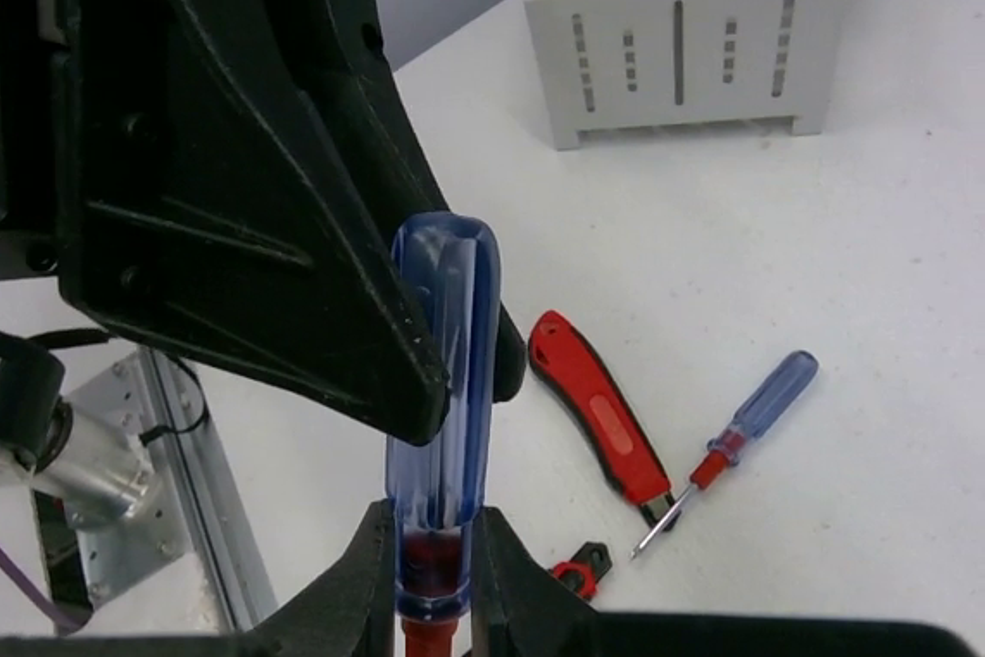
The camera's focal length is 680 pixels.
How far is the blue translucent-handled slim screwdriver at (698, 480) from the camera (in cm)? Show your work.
Actual size ≈ 15.6 cm
Edge pixels: (631, 555), (811, 355)
Size in the image = √((811 − 631)² + (555 − 355)²) = 269 px
Depth = focal length × actual size ÷ size in the image = 680 × 15.6 ÷ 269 = 39.4 cm
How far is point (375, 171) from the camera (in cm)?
13.5
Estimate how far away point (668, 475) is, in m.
0.403
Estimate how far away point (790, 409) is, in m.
0.396
